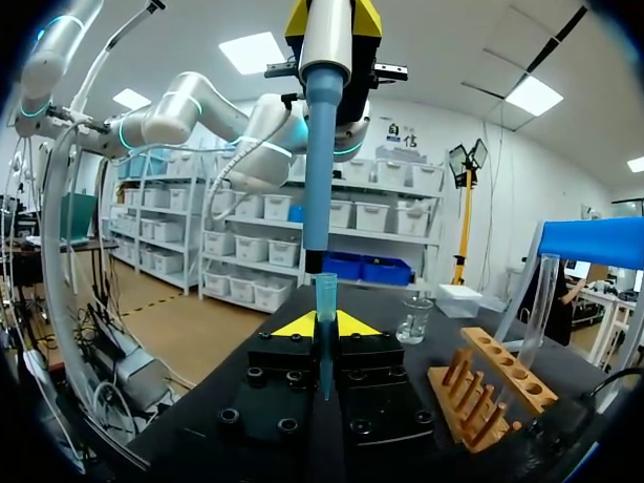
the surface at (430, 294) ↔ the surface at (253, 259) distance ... 5.5 feet.
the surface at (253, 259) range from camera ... 6.6 feet.
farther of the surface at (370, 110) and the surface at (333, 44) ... The surface at (370, 110).
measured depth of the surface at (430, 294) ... 6.0 feet.
